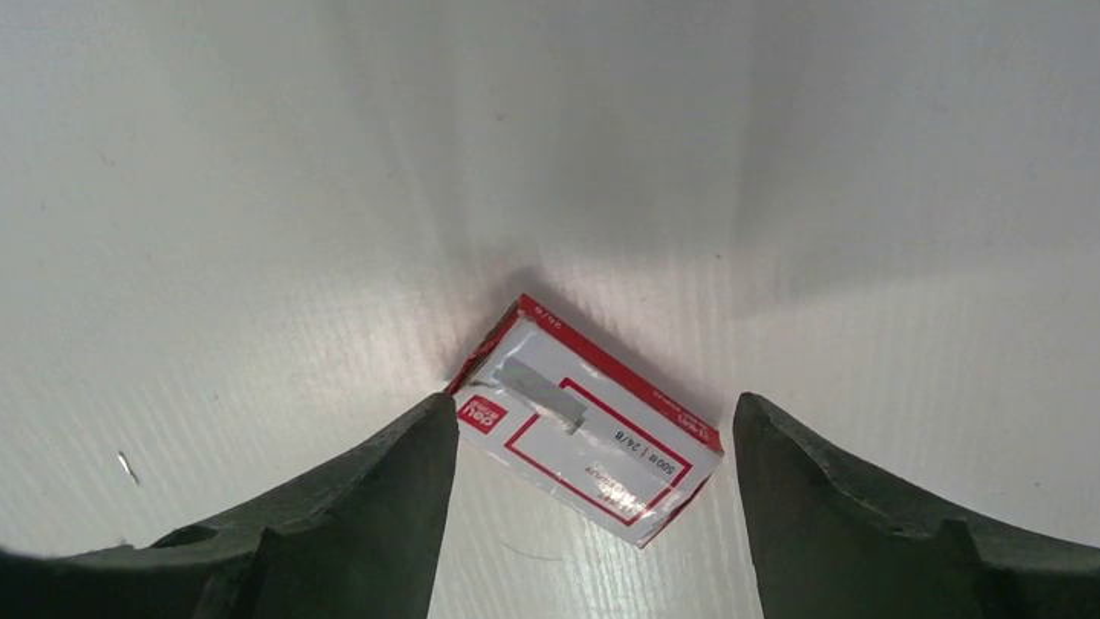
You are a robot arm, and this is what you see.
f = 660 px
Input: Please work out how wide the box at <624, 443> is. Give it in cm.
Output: 4.0 centimeters
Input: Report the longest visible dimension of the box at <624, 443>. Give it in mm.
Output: 69 millimeters
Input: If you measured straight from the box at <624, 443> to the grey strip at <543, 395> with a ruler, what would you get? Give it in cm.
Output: 2.5 centimeters
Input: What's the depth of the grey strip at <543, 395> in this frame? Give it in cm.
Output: 16.1 centimeters
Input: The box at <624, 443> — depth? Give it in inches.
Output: 6.6 inches
